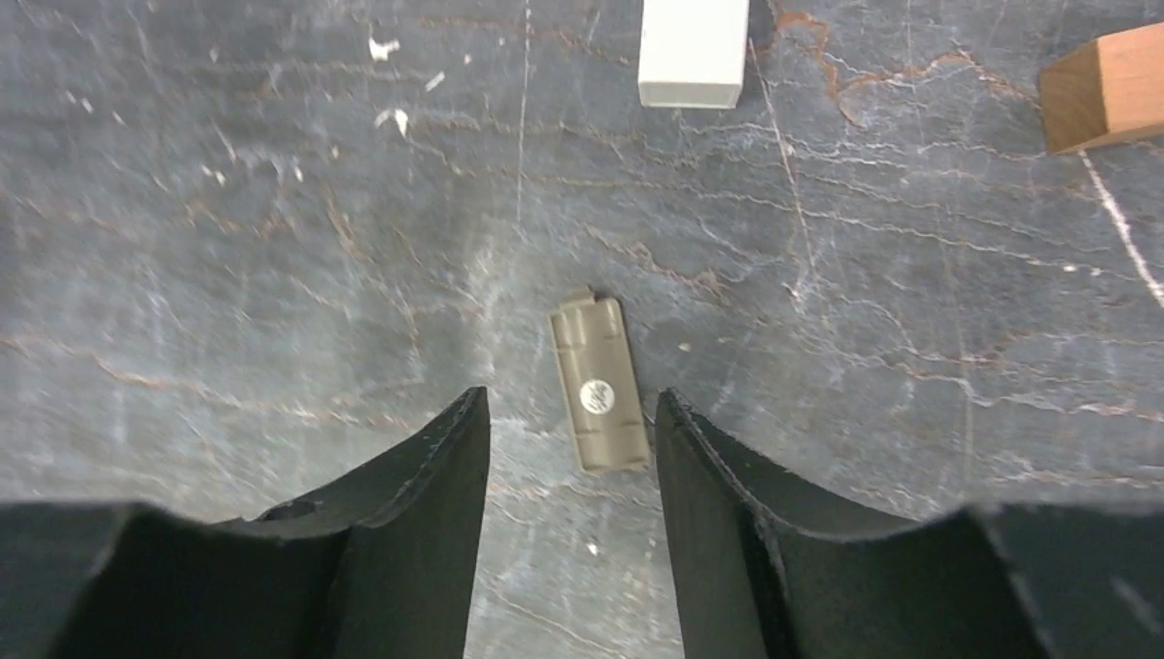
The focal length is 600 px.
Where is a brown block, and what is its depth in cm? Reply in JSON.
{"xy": [1101, 88], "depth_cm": 14.8}
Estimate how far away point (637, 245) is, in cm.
19.3
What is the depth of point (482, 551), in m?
0.209
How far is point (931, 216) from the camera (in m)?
0.179
